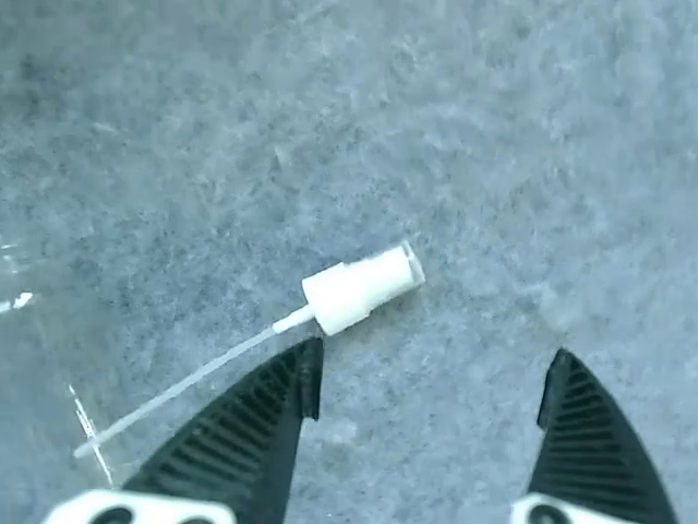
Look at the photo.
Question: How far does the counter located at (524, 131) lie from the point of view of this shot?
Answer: 17 centimetres.

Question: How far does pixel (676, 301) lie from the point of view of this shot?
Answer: 18 centimetres.

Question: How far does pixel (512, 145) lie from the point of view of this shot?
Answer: 18 centimetres.

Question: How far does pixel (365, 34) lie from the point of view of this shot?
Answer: 18 centimetres.

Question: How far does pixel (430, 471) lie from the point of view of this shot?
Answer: 20 centimetres.

